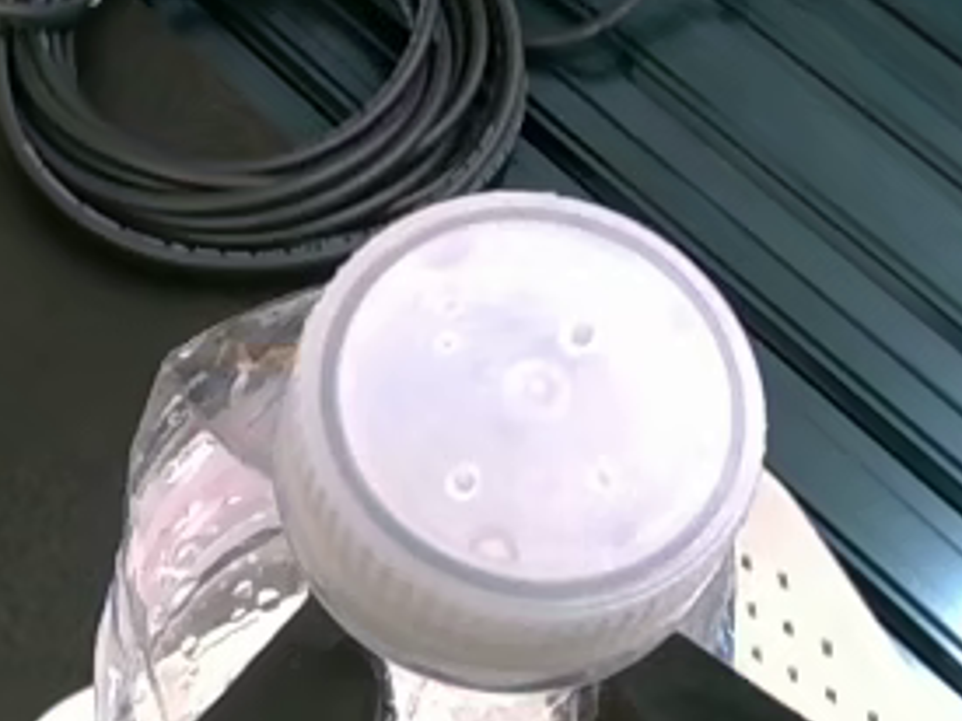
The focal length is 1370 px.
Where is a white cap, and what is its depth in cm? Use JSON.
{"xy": [522, 425], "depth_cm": 7.9}
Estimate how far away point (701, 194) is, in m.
0.426
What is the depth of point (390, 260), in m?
0.084
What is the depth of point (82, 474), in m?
0.370
